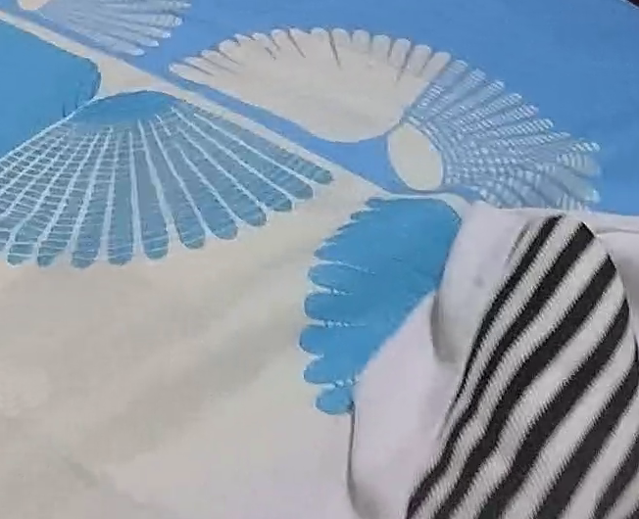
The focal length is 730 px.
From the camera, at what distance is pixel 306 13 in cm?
49.8

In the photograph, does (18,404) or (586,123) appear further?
(586,123)

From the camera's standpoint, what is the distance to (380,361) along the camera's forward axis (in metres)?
0.286

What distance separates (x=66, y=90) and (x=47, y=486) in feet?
0.799

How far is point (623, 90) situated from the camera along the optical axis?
503 mm

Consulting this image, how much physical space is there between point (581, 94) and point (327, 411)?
326 mm

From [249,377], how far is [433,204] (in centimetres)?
14.3

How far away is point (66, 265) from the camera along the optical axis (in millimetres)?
314

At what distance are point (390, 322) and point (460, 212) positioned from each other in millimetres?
87

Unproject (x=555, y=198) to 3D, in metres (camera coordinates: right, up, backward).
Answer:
(0.130, 0.036, -0.394)

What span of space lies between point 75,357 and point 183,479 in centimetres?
7.0

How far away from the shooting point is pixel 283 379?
11.29 inches

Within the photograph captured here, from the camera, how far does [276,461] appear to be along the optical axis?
0.261 m

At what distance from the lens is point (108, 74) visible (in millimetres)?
418

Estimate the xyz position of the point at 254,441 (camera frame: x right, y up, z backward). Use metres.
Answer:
(-0.025, -0.066, -0.266)

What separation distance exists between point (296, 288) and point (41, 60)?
0.239 meters

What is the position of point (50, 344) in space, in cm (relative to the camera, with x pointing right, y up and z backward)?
(-11.1, -3.0, -28.4)

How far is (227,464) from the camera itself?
0.258 meters

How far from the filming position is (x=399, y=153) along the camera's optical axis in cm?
39.9

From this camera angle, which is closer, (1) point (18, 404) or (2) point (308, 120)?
(1) point (18, 404)
